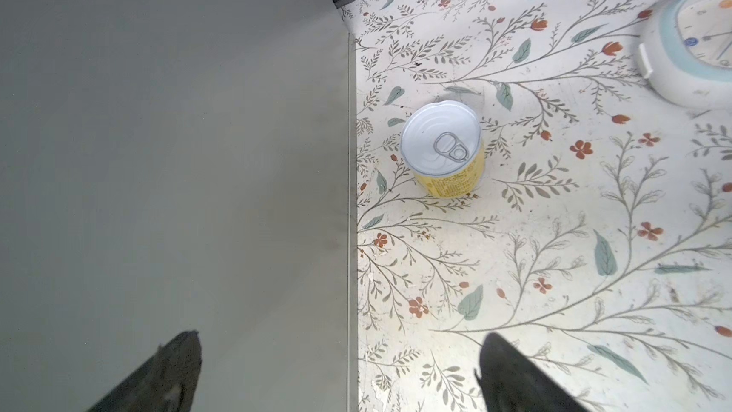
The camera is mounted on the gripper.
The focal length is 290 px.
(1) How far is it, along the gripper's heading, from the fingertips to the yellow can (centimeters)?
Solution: roughly 19.6 centimetres
